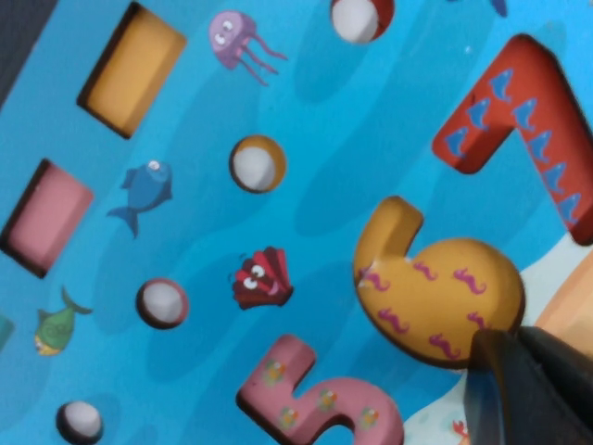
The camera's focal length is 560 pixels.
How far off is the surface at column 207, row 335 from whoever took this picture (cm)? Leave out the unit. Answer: 12.3
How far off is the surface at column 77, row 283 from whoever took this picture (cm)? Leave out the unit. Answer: 12.4
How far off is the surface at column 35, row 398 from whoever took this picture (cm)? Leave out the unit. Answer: 13.1
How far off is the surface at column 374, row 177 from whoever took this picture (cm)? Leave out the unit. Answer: 11.2
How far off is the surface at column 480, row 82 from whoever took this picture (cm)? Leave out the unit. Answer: 10.8
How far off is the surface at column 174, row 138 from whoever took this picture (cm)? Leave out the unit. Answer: 11.5
